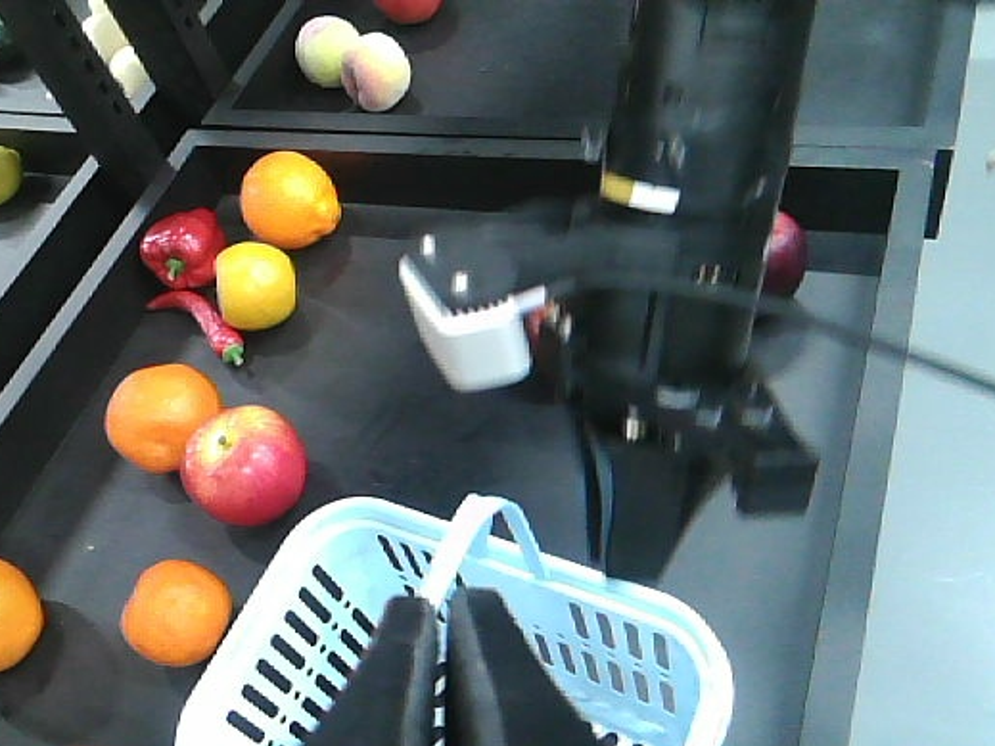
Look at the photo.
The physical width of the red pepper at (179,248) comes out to 0.082 m.
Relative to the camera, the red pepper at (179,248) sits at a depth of 0.934 m.
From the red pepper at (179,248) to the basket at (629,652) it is 0.611 m.
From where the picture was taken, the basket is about 0.552 m away.
